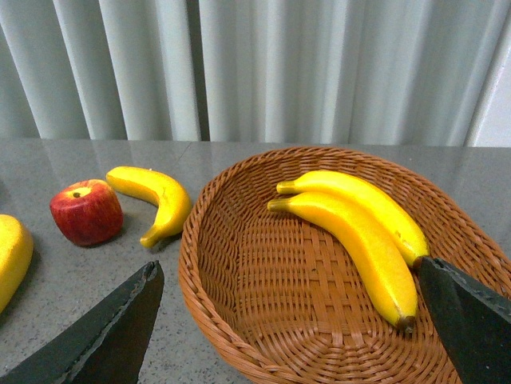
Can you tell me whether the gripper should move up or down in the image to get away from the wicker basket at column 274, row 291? Up
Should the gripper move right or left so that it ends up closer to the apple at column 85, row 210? Left
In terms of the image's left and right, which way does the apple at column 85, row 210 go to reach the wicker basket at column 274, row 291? Right
